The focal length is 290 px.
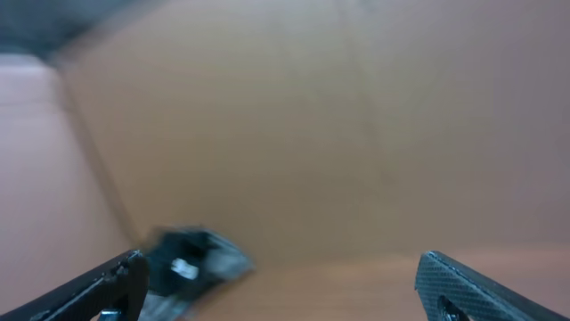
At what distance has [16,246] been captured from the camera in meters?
0.760

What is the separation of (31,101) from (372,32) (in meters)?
0.978

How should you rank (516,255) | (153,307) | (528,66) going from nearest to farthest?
(528,66)
(516,255)
(153,307)

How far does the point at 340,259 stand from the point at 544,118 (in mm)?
476

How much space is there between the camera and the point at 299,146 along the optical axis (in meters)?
0.671

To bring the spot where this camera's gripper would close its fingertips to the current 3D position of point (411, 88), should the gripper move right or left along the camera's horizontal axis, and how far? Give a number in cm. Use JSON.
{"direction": "right", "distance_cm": 24.8}

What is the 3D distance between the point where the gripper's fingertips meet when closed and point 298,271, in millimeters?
667

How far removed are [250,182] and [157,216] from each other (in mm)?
395

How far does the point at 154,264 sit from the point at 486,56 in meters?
0.860

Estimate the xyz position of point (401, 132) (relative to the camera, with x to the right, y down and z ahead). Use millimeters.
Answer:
(237, -54, 575)

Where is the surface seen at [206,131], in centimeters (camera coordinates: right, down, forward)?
(-20.3, -7.4, 77.0)

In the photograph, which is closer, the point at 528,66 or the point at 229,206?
the point at 528,66

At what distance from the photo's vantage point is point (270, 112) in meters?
0.682

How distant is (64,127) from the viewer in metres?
0.922

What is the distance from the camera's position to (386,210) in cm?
61.8

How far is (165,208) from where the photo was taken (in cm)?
90.8

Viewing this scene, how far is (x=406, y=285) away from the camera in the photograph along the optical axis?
1.717 feet

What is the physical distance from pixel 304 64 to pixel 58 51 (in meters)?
0.829

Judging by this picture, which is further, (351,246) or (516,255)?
(351,246)

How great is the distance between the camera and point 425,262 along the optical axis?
0.091m

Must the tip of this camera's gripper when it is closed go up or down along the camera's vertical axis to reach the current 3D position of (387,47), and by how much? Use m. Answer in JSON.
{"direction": "up", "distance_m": 0.249}

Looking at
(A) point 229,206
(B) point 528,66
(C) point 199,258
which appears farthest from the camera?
(A) point 229,206

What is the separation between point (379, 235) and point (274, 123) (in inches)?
13.68

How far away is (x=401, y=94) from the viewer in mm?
560

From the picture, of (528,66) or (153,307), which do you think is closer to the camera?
(528,66)

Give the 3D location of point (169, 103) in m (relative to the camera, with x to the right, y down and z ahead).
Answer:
(-0.312, -0.153, 0.798)

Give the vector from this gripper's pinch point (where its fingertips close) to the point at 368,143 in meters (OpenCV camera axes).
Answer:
(0.180, -0.069, 0.511)
